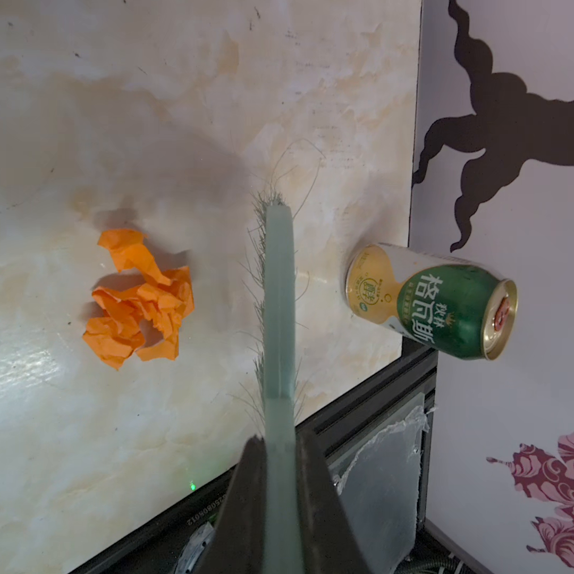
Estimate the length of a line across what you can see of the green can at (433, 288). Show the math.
True size ≈ 6.0 cm
Edge pixels: (414, 339), (446, 257)
Size in the image = sqrt((446 - 414)^2 + (339 - 257)^2) = 88 px
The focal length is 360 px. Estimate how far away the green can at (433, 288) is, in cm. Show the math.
Distance from the camera = focal length * true size / size in the image = 360 * 6.0 / 88 = 24.5 cm
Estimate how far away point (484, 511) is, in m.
0.43
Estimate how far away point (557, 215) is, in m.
0.33
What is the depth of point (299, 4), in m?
0.23
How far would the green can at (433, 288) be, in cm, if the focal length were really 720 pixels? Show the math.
Distance from the camera = focal length * true size / size in the image = 720 * 6.0 / 88 = 49.1 cm
